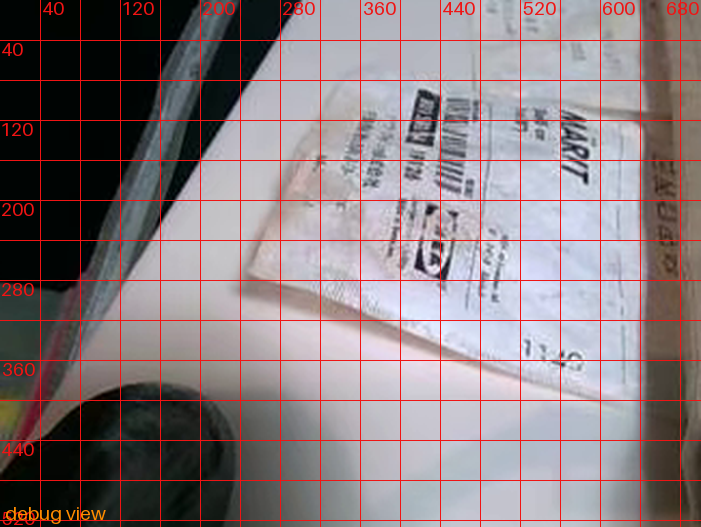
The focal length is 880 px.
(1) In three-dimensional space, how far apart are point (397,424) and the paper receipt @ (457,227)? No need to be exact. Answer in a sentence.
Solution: It's about 4 cm.
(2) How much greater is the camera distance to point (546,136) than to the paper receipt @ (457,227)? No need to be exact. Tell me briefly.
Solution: Estimated 2 cm.
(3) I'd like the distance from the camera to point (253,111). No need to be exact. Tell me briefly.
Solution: Estimated at 15 cm.
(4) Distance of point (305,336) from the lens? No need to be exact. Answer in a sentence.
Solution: Point (305,336) sits about 12 cm away.
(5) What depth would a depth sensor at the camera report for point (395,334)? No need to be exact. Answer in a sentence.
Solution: It's 12 cm away.
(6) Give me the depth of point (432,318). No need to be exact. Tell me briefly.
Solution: Depth: 12 cm.
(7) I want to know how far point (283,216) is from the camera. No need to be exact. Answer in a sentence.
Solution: I'd estimate 13 cm.
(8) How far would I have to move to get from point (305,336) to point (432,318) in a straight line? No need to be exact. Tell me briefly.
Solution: Around 2 cm.
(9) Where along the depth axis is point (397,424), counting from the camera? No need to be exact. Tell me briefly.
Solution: Maybe 11 cm.
